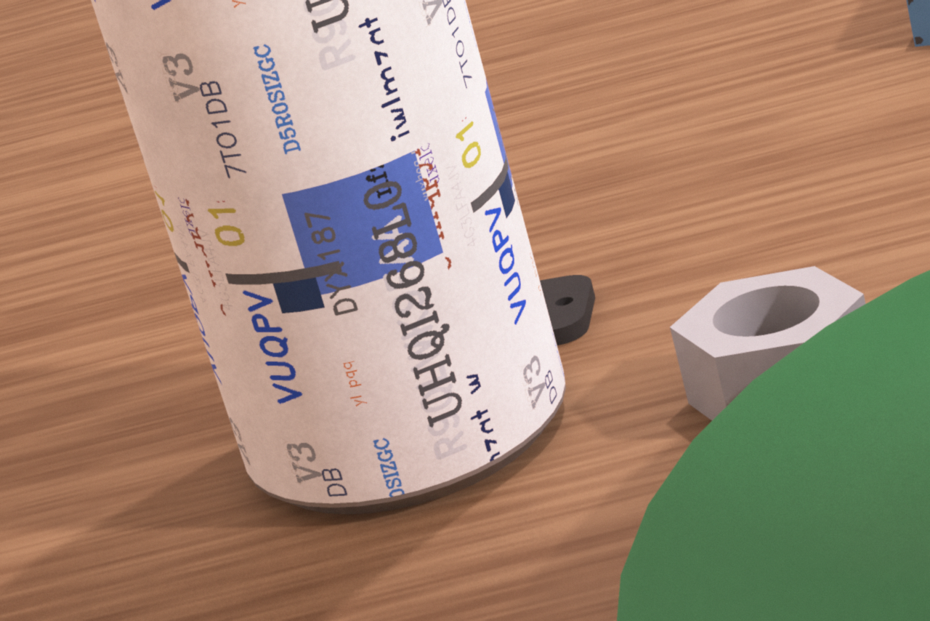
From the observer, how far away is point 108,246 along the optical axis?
636 millimetres

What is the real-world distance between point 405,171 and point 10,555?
0.120 metres

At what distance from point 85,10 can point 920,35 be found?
1.124ft

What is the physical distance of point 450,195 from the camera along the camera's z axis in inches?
17.59

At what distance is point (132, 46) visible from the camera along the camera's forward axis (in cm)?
43.6

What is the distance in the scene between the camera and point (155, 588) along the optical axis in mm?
463

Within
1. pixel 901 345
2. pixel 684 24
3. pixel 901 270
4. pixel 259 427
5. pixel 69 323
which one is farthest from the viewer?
pixel 684 24

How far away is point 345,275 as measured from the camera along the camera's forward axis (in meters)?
0.443

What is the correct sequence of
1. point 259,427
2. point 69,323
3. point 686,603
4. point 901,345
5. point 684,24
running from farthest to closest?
point 684,24 > point 69,323 > point 259,427 > point 901,345 > point 686,603

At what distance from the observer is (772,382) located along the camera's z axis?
0.430 meters

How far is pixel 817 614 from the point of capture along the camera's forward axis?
0.378 metres

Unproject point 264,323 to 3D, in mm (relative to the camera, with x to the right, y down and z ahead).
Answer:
(-37, 2, 451)

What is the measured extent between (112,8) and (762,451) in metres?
0.138

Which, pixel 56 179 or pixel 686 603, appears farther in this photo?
pixel 56 179

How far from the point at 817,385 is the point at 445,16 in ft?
0.306

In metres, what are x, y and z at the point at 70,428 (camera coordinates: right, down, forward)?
(-0.086, 0.026, 0.539)

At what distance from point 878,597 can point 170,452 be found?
0.183 metres

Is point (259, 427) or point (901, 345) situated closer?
point (901, 345)

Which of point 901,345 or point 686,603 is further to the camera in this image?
point 901,345

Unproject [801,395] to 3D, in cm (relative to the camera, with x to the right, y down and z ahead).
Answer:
(5.8, 1.5, 42.7)

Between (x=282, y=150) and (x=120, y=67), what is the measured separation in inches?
1.42

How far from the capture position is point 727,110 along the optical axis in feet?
2.007

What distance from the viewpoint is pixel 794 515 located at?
15.76 inches
